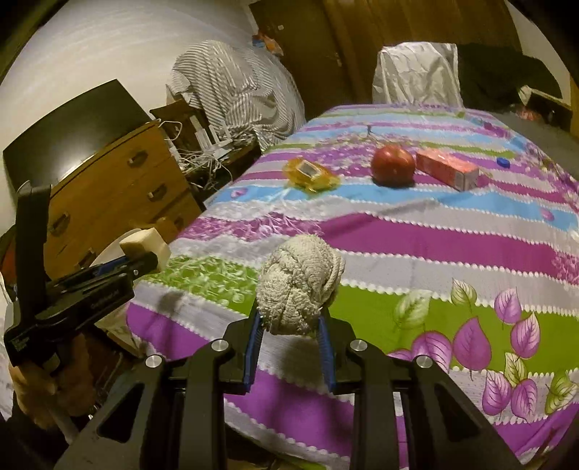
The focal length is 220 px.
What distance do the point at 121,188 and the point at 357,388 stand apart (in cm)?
100.4

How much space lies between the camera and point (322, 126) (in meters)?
0.770

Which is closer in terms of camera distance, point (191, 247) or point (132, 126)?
point (191, 247)

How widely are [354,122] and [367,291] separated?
768 millimetres

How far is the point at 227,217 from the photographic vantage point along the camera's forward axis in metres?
0.389

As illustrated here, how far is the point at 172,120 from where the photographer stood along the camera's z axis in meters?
1.163

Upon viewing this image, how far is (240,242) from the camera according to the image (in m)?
0.301

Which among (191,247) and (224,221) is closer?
(191,247)

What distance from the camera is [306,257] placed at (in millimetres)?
107

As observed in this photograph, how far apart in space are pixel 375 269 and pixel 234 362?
173 mm

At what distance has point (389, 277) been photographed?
0.195 m

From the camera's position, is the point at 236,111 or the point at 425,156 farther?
the point at 236,111

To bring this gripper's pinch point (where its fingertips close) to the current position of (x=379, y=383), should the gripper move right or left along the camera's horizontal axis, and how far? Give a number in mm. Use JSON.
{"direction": "right", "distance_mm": 27}

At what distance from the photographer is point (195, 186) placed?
3.496 feet

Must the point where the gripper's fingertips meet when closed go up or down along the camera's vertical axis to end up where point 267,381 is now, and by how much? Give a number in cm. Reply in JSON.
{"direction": "down", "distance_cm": 7.3}

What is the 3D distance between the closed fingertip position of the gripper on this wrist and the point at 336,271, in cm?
3.7

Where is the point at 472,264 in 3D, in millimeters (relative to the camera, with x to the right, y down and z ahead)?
(187, 18, 169)

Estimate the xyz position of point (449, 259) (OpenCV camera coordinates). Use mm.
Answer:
(165, 13, 185)

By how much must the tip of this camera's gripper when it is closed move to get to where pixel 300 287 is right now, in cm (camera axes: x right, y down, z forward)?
(0.5, -1.7, -2.6)

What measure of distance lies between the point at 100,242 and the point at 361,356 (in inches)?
37.63

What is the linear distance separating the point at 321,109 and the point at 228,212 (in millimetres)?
2451

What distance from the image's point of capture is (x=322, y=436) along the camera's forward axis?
114mm

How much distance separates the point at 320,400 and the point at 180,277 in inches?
9.31

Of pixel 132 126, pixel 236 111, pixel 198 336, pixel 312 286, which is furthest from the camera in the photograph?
pixel 236 111

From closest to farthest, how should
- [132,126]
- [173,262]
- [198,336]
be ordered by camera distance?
[198,336]
[173,262]
[132,126]

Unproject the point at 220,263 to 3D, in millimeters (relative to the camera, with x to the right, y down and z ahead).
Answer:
(-88, 22, 280)

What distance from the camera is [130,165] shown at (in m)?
0.724
